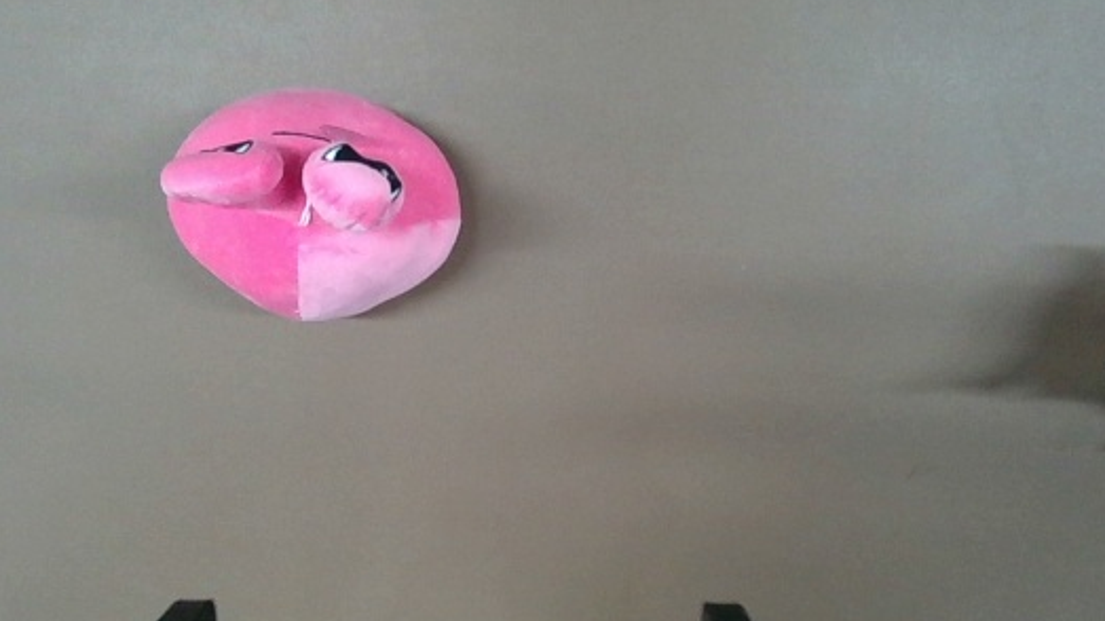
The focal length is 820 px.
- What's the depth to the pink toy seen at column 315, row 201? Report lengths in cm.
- 43.4 cm
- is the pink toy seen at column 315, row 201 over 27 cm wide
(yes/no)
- no
